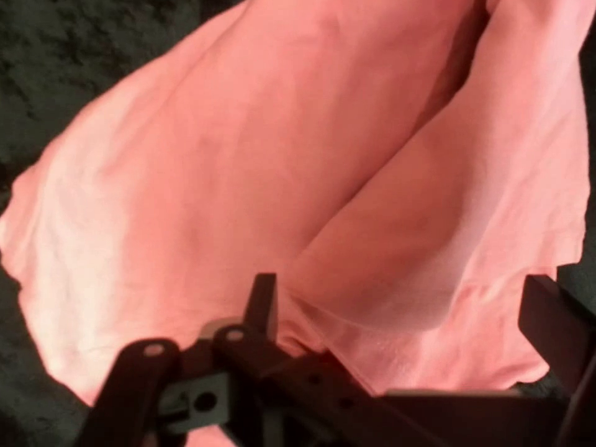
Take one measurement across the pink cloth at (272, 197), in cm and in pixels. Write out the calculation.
True span: about 24.3 cm
Edges: (8, 207), (588, 186)
Span in the image = sqrt((588 - 8)^2 + (207 - 186)^2) = 580 px
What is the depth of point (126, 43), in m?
0.172
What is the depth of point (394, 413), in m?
0.079
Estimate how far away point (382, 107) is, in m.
0.171
